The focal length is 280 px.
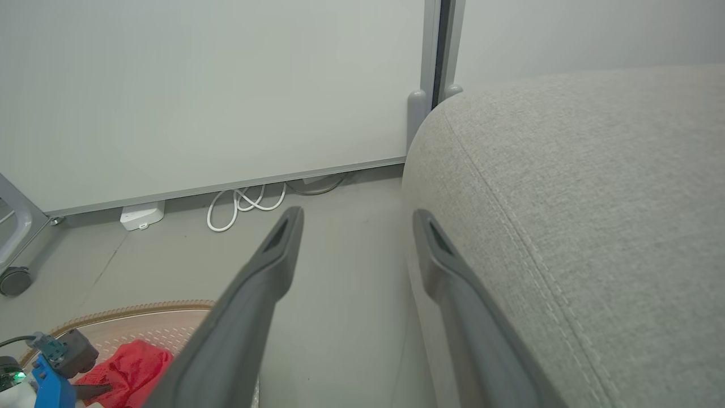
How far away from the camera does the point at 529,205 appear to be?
0.582 feet

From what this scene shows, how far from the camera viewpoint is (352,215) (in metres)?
0.658

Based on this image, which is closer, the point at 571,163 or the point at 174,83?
the point at 571,163

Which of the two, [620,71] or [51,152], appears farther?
[51,152]

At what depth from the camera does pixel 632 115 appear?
20.8 cm

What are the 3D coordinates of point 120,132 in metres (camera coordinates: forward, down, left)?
(0.536, -0.138, 0.479)

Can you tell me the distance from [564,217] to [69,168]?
859mm

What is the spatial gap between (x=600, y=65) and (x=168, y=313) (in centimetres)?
91.9

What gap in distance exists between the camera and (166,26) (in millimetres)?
432

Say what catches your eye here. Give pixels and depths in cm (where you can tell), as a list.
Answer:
- coiled white cable (243, 203)
- seat (595, 199): 16.1 cm
- basket (142, 314): 35.1 cm
- castor (11, 280)
- white partition panel (226, 85): 50.8 cm
- power strip (142, 216): 67.3 cm

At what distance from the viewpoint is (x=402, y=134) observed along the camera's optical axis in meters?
0.635

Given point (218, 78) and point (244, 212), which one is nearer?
point (218, 78)

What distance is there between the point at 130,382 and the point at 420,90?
64.5cm

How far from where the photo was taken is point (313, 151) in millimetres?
632

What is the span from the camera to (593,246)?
0.144 m

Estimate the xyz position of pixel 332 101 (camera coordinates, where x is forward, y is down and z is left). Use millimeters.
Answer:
(558, -202, 56)

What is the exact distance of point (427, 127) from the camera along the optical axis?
0.327 metres

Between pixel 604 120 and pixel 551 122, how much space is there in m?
0.037
